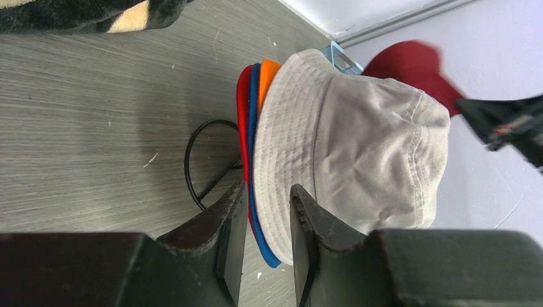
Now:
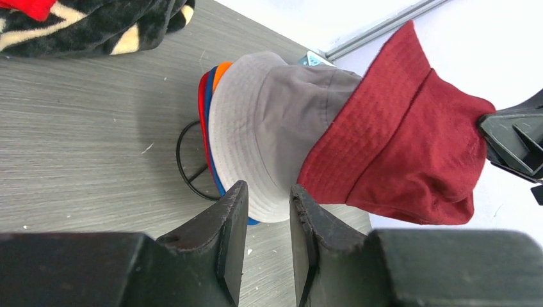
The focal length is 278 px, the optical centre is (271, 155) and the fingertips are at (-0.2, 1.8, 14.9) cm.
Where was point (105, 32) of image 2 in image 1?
[110, 7]
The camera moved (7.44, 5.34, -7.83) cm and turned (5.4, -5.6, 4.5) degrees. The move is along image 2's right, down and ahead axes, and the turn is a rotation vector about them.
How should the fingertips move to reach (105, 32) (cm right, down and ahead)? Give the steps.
In image 1: (110, 7)
Lens distortion: small
Corrected for the turn = (110, 7) rotated by (-5.4, 5.6, -4.5) degrees = (141, 56)
Parallax in x = 141 - 105 = 36 px
Pixels from centre = 141 - 271 = -130 px
Depth = (focal length · move right - pixels from centre · move ahead) / parallax = (278 · 7.44 - (-130) · (-7.83)) / 36 = (2068.32 - 1017.9) / 36 = 1050.42 / 36 = 29.2 cm
Right of the camera ≈ -17.7 cm
Down from the camera ≈ -13.1 cm
Offset = (right, down, depth) - fingertips = (-17.7, -13.1, 29.2) - (-0.2, 1.8, 14.9) = (-17.5, -14.9, 14.3) cm
Is that point where the fingertips would close? no
